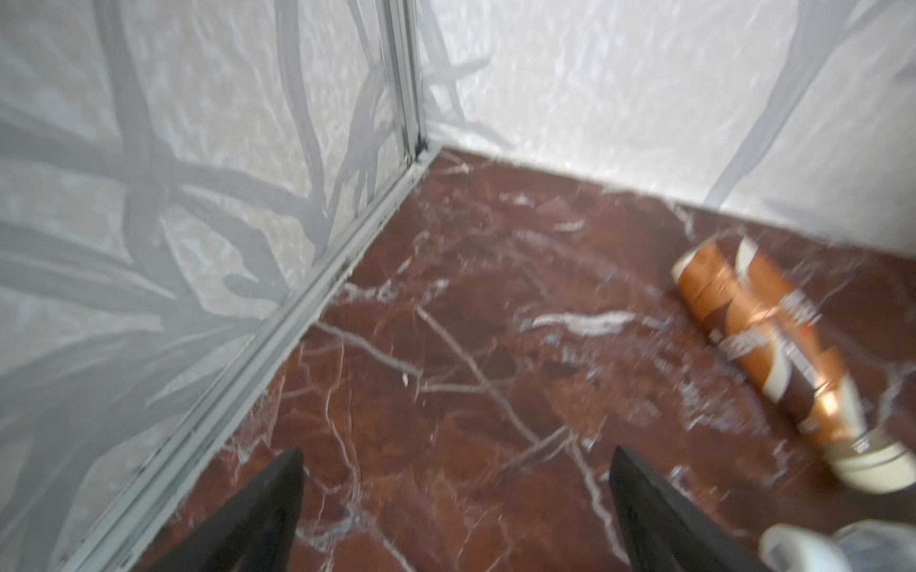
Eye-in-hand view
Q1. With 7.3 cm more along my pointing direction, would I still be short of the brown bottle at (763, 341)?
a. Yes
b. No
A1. a.

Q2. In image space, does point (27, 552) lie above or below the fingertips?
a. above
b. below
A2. b.

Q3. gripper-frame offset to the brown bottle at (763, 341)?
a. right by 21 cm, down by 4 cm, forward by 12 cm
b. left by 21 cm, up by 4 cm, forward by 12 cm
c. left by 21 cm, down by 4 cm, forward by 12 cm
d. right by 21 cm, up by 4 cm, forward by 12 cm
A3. a.

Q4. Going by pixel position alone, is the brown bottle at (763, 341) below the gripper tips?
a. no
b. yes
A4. a.

